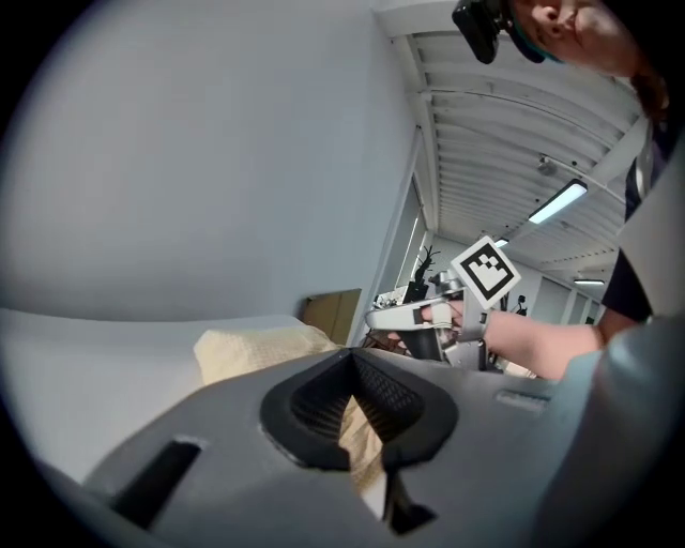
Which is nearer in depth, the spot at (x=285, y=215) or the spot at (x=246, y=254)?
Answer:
spot at (x=246, y=254)
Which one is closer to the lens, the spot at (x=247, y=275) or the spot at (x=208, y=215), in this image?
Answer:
spot at (x=208, y=215)
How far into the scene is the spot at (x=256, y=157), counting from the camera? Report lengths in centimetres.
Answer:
36.0
